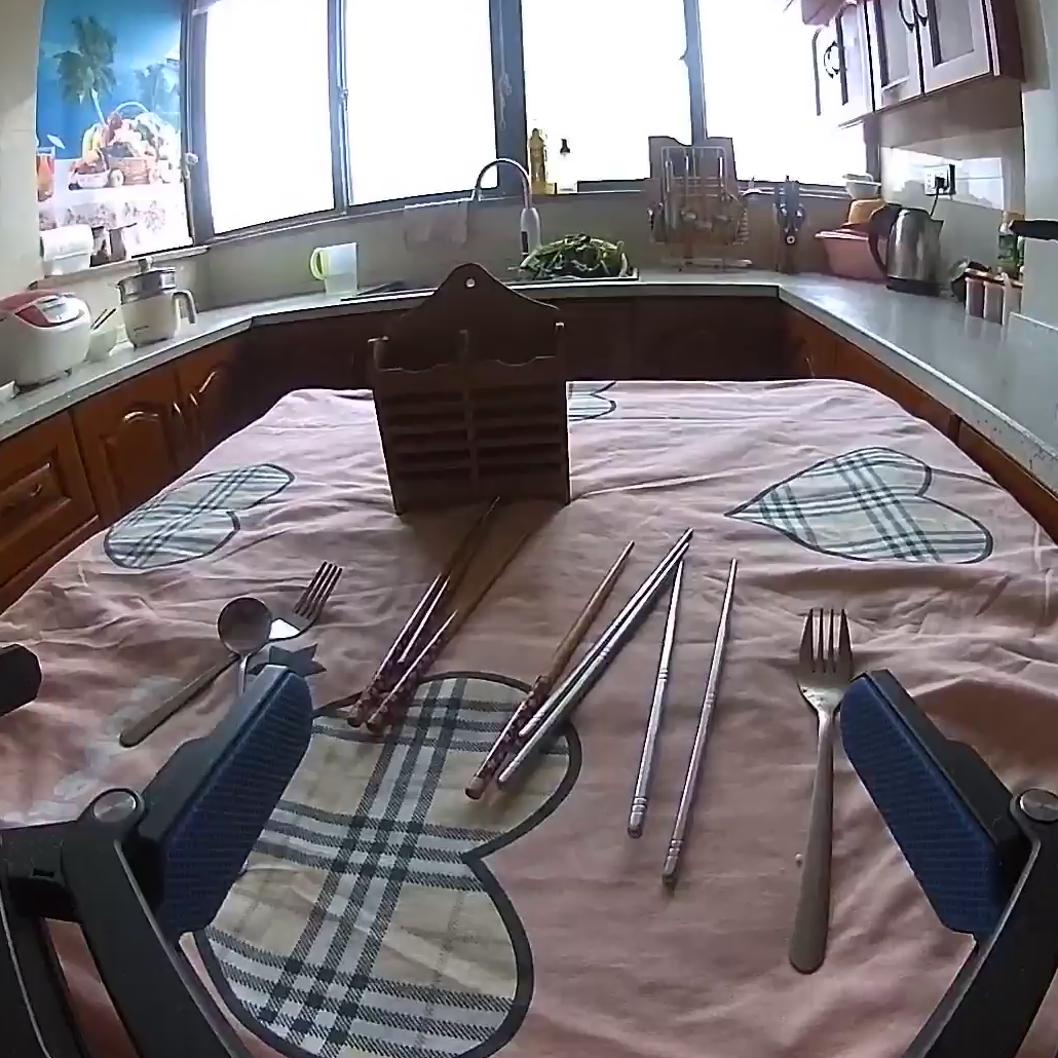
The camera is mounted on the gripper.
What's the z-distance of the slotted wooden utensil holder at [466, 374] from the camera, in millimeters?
449
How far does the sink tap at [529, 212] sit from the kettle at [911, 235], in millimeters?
1103
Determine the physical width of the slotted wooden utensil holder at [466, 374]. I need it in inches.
5.5
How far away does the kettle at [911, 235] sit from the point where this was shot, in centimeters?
133.4
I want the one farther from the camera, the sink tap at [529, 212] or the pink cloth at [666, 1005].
sink tap
